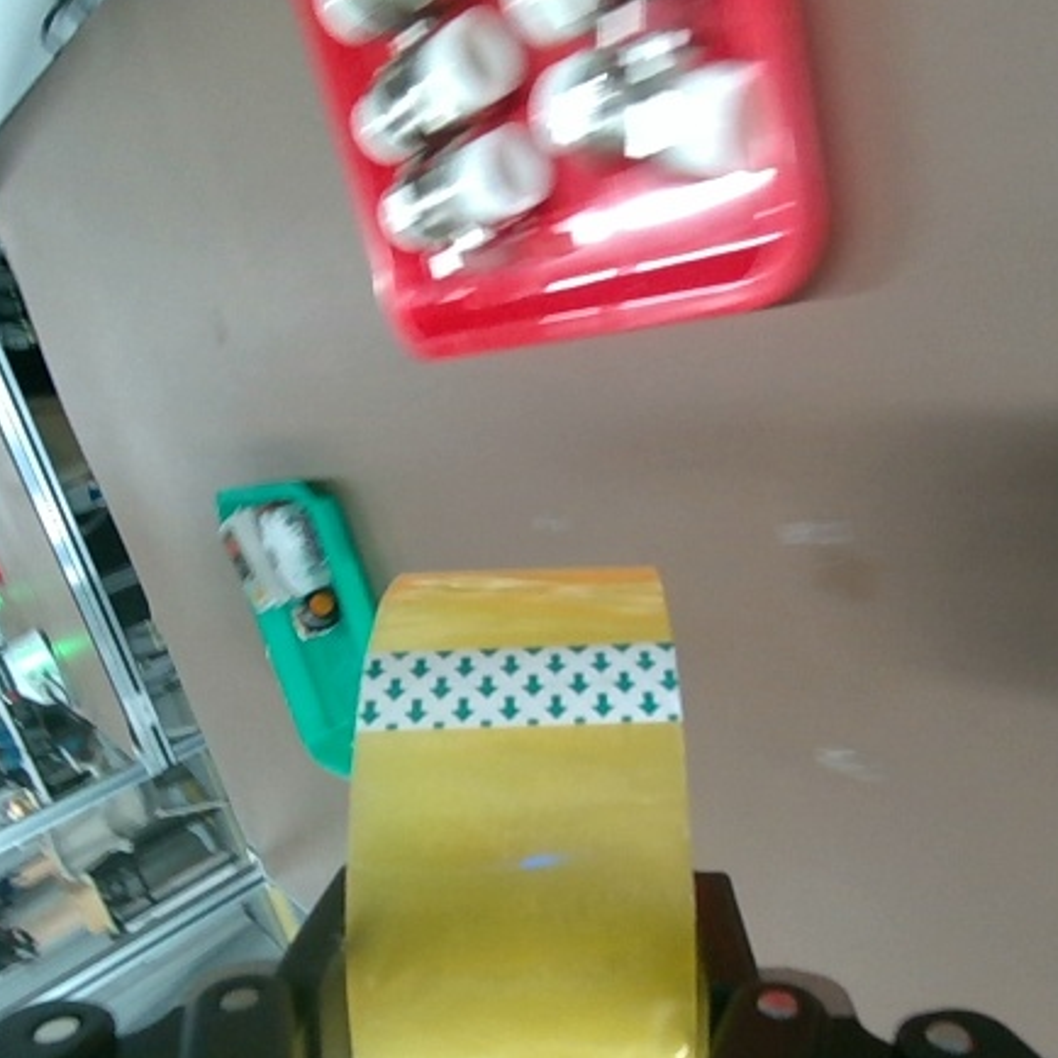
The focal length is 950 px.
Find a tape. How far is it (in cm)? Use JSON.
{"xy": [525, 976], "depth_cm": 13.8}
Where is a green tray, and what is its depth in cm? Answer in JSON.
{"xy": [318, 669], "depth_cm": 101.4}
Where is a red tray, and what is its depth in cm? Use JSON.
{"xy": [632, 244], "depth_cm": 46.9}
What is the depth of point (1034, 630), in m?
0.394
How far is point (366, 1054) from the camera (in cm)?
13.7
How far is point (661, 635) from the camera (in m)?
0.160
